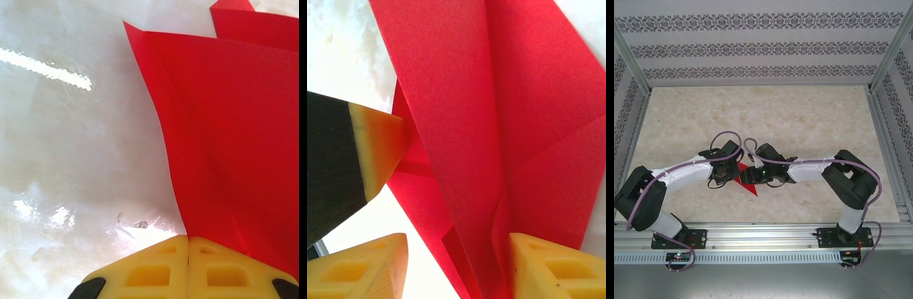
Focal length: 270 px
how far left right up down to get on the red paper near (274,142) 2.6 centimetres to the right and 3.8 centimetres up
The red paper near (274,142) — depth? 8.4 centimetres
